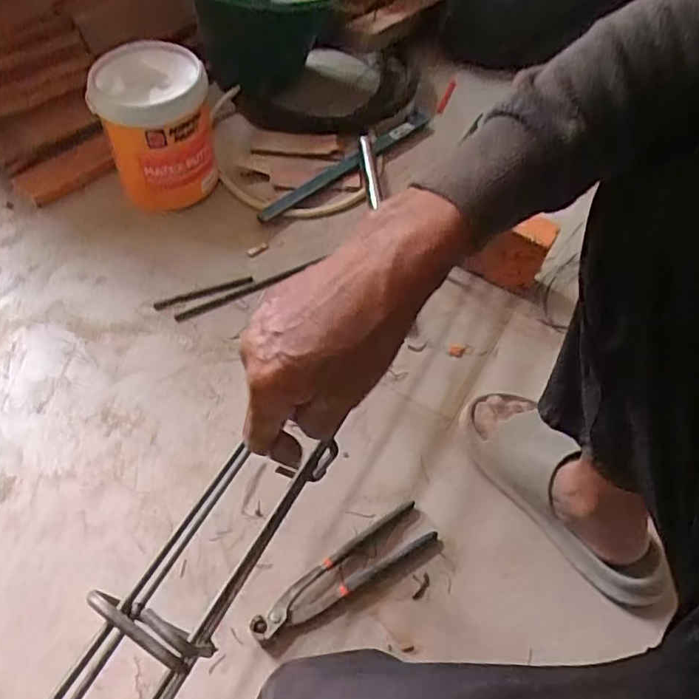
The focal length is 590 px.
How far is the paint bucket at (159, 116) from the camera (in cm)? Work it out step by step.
Opposite edges: (151, 40), (152, 210)
True size across the line of sight ≈ 24.6 cm
Size in the image = √((152 - 151)² + (210 - 40)²) = 170 px
Depth = focal length · true size / size in the image = 590 · 24.6 / 170 = 85.4 cm
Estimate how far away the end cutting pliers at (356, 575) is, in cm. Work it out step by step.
Opposite edges: (256, 641), (426, 529)
True size across the line of sight ≈ 21.5 cm
Size in the image = √((426 - 256)² + (641 - 529)²) = 204 px
Depth = focal length · true size / size in the image = 590 · 21.5 / 204 = 62.2 cm
